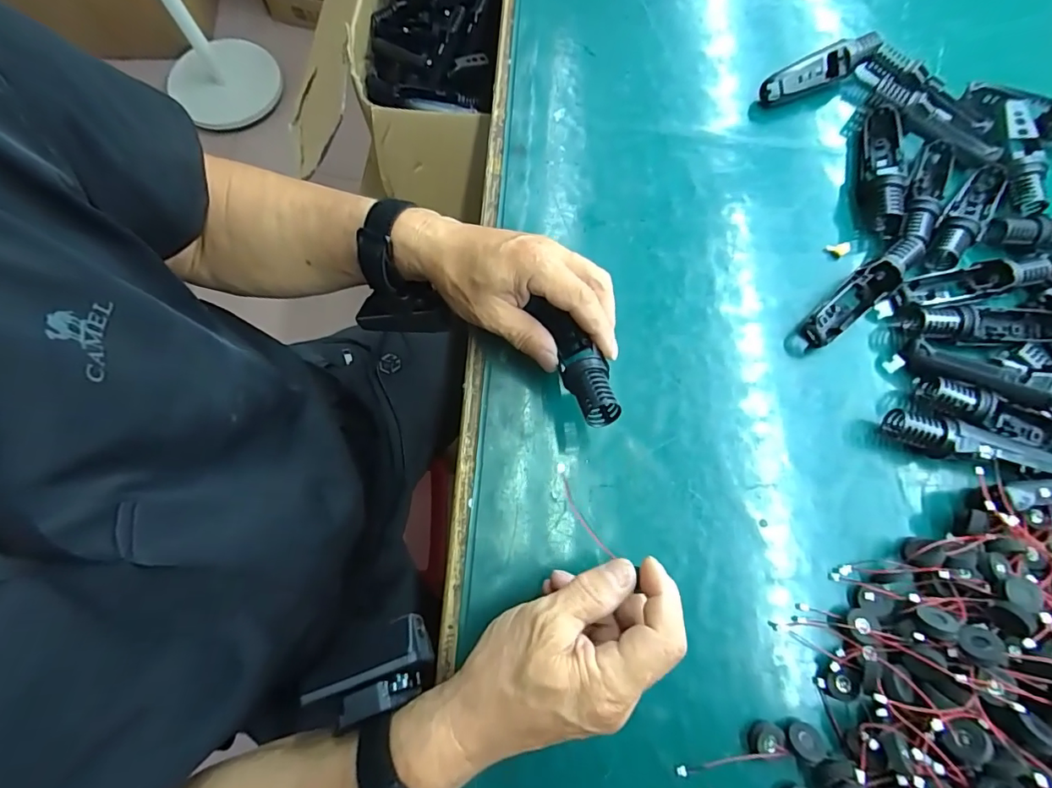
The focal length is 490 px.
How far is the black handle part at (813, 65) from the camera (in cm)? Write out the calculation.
Edge pixels: (758, 98), (882, 41)
Real size ≈ 12.7 cm
Size in pixels = √((882 - 758)² + (98 - 41)²) = 136 px
Depth = focal length · real size / size in pixels = 490 · 12.7 / 136 = 45.8 cm
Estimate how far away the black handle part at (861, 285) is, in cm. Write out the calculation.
Edge pixels: (802, 338), (922, 241)
Real size ≈ 12.4 cm
Size in pixels = √((922 - 802)² + (338 - 241)²) = 154 px
Depth = focal length · real size / size in pixels = 490 · 12.4 / 154 = 39.5 cm
